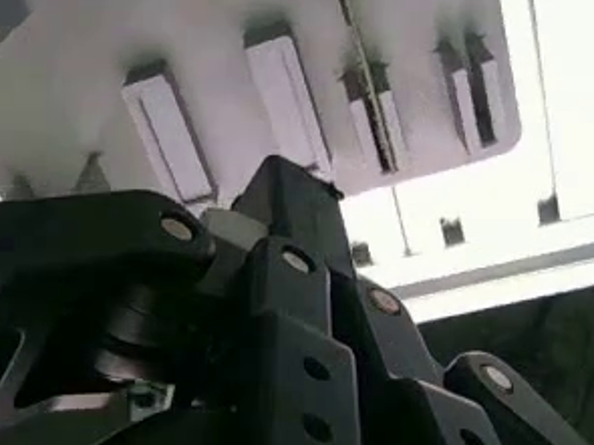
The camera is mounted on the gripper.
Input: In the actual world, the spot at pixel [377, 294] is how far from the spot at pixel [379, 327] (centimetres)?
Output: 1.1 centimetres
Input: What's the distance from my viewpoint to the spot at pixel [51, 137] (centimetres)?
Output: 31.0 centimetres
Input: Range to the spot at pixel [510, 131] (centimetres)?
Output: 29.7 centimetres
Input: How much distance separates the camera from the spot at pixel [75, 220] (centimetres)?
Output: 10.4 centimetres
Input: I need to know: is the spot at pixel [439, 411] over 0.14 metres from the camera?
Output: No
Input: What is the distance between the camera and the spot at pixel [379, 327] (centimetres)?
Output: 12.4 centimetres
